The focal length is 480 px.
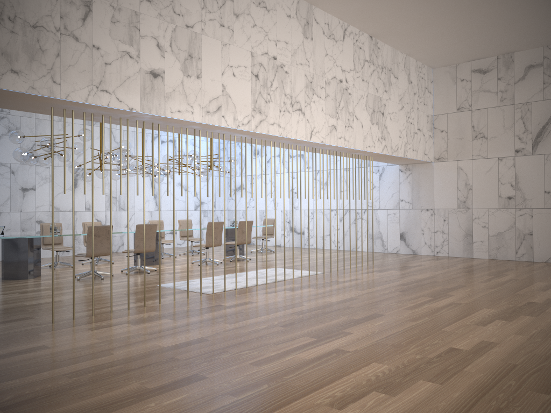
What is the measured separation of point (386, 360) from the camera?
401cm

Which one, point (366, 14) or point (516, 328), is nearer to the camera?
point (516, 328)

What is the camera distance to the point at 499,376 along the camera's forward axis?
3.60 metres

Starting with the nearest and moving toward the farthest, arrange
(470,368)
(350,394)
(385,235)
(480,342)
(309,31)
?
(350,394) → (470,368) → (480,342) → (309,31) → (385,235)

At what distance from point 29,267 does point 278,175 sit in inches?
357

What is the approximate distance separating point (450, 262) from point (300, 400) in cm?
898

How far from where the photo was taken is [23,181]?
1250 cm

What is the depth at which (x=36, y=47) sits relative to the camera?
502 centimetres

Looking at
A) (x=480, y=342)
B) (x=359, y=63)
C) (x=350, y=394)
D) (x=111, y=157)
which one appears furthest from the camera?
(x=359, y=63)

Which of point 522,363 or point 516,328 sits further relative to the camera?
point 516,328

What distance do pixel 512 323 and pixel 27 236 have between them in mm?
7569

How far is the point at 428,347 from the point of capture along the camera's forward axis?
14.3ft

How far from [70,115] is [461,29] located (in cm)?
798

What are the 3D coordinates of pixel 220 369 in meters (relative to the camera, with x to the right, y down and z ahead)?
(-0.44, 1.30, 3.79)

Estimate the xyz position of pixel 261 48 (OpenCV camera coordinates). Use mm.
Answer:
(-220, -2545, 7663)

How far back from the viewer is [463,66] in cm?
1224

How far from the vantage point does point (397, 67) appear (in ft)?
36.8

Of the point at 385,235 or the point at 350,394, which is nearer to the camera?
the point at 350,394

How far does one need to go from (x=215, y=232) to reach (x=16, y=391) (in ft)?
25.3

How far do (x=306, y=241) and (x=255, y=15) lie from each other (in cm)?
910

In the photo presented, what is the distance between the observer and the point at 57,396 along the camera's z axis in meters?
3.27

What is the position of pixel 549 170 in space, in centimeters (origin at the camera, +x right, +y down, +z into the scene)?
(629, -83, 1094)

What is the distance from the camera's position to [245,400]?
3.18 m
